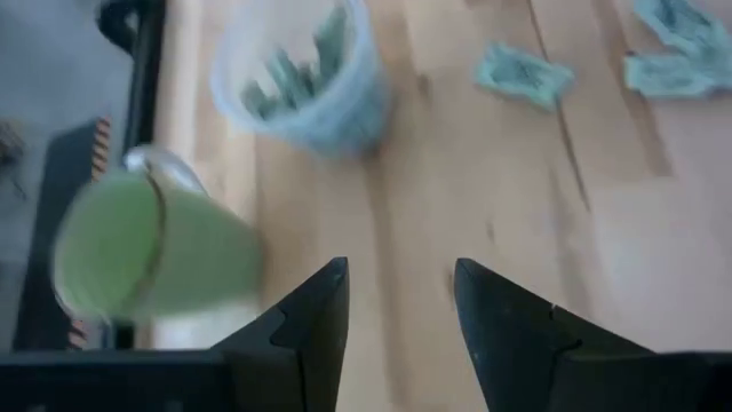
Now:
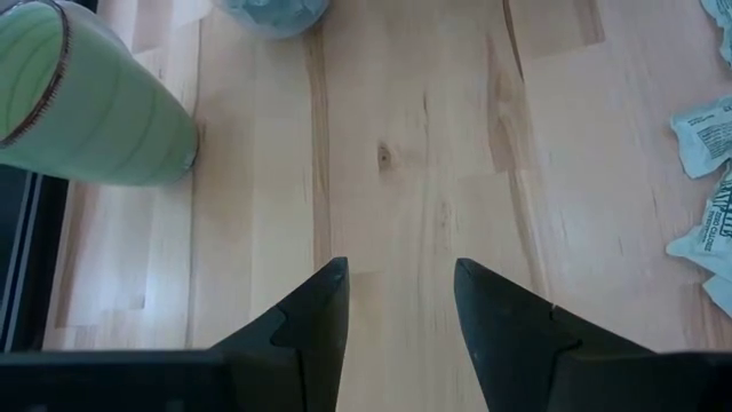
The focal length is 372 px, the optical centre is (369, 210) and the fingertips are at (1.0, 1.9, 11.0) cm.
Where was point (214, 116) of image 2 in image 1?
[280, 234]
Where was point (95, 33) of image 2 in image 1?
[181, 189]
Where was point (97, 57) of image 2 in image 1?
[187, 212]
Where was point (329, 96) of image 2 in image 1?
[391, 208]
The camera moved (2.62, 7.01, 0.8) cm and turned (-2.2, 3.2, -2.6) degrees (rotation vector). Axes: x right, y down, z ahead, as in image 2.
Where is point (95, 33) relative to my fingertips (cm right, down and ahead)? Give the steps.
In image 1: (181, 189)
Lens distortion: small
Without the rotation = (181, 189) rotated by (2.2, -3.2, 2.6) degrees = (155, 164)
Parallax in y = 164 - 33 = 131 px
Pixels from centre = 164 - 210 = -46 px
Depth = (focal length * move down - pixels from centre * move ahead) / parallax = (372 * 7.01 - (-46) * 0.8) / 131 = (2607.72 - (-36.8)) / 131 = 2644.52 / 131 = 20.2 cm
Right of the camera ≈ -15.1 cm
Down from the camera ≈ -9.7 cm
From the fingertips = (right, down, depth) - fingertips = (-15.1, -9.7, 20.2) - (1.0, 1.9, 11.0) = (-16.1, -11.6, 9.2) cm
Between the fingers? no
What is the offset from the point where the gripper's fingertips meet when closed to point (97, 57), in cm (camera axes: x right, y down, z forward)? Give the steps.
In image 1: (187, 212)
Lens distortion: small
Without the rotation = (187, 212) rotated by (2.2, -3.2, 2.6) degrees = (161, 189)
Parallax in y = 189 - 57 = 132 px
Pixels from centre = 189 - 210 = -21 px
Depth = (focal length * move down - pixels from centre * move ahead) / parallax = (372 * 7.01 - (-21) * 0.8) / 132 = (2607.72 - (-16.8)) / 132 = 2624.52 / 132 = 19.9 cm
Right of the camera ≈ -14.8 cm
Down from the camera ≈ -8.3 cm
From the fingertips = (right, down, depth) - fingertips = (-14.8, -8.3, 19.9) - (1.0, 1.9, 11.0) = (-15.8, -10.2, 8.9) cm
Between the fingers? no
